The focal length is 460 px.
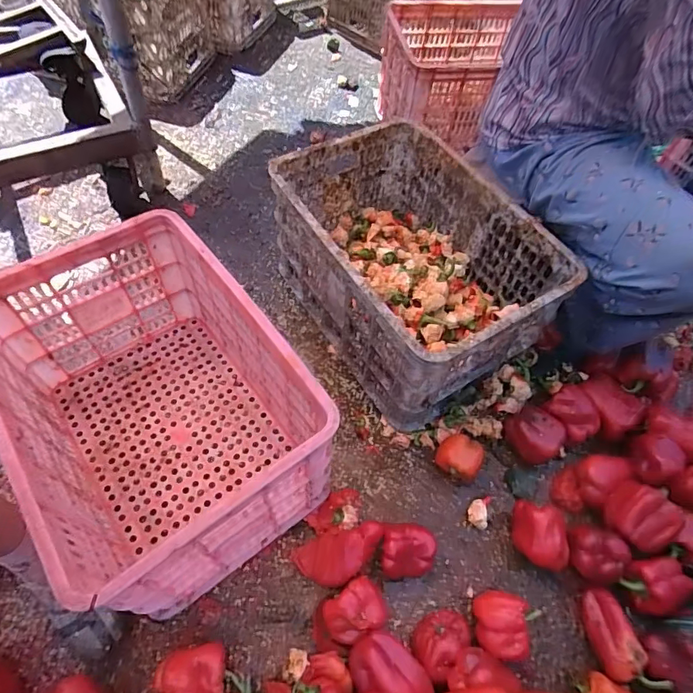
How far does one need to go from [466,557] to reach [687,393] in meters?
0.601

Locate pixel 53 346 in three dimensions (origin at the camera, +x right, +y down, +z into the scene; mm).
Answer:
(-526, -1, 829)

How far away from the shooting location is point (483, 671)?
61.1cm

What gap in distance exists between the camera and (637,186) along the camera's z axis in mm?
680

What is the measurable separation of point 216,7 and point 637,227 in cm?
151.4

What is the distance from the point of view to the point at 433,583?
757 mm

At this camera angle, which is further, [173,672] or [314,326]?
[314,326]

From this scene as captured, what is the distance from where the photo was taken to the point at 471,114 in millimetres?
1223

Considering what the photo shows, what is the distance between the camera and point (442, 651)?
0.651 meters

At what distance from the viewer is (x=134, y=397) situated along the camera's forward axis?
34.87 inches

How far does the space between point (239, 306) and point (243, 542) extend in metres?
0.352

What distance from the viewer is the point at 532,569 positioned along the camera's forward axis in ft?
2.566

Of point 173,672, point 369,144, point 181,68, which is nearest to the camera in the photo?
point 173,672

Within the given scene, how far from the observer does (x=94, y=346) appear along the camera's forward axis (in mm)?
904

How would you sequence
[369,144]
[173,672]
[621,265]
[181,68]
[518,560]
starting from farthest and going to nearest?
[181,68] > [369,144] > [518,560] > [621,265] > [173,672]

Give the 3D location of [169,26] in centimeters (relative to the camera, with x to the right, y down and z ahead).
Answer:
(-50.4, -91.1, 131.2)

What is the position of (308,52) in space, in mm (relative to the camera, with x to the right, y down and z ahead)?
(-136, -1060, 1662)

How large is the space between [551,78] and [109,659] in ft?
3.700

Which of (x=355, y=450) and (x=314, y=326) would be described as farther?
(x=314, y=326)

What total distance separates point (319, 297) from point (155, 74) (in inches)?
37.85

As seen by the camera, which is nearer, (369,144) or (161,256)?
(161,256)

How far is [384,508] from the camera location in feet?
2.671

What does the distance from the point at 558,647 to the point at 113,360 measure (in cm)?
93.6
